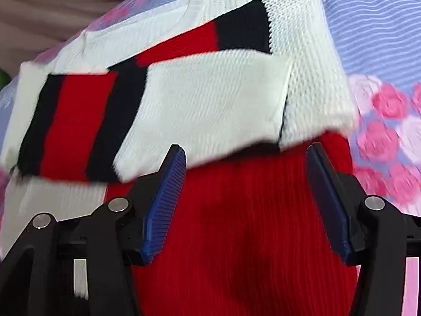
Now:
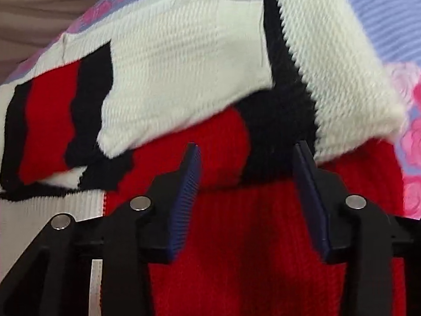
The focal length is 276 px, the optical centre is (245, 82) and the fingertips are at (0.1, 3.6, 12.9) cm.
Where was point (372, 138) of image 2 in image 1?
[327, 131]
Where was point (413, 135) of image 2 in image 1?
[367, 134]
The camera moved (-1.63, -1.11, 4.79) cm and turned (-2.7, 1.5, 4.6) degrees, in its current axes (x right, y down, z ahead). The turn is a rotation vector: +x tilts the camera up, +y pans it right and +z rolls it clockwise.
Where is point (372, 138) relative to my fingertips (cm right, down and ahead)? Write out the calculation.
Same point in image 1: (327, 131)
Lens distortion: too large to triangulate
Depth by eye ~ 14.0 cm
Right of the camera ~ 7.1 cm
Down from the camera ~ 3.1 cm
Offset = (right, down, depth) - fingertips = (7.1, 3.1, 14.0) - (0.1, 3.6, 12.9) = (7.0, -0.5, 1.1) cm
If I closed now, would that point be between the fingertips? no
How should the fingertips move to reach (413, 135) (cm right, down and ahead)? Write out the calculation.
Same point in image 1: (367, 134)
Lens distortion: too large to triangulate
Depth by eye ~ 15.2 cm
Right of the camera ~ 10.9 cm
Down from the camera ~ 3.4 cm
Offset = (right, down, depth) - fingertips = (10.9, 3.4, 15.2) - (0.1, 3.6, 12.9) = (10.8, -0.2, 2.3) cm
If I closed now, would that point be between the fingertips? no
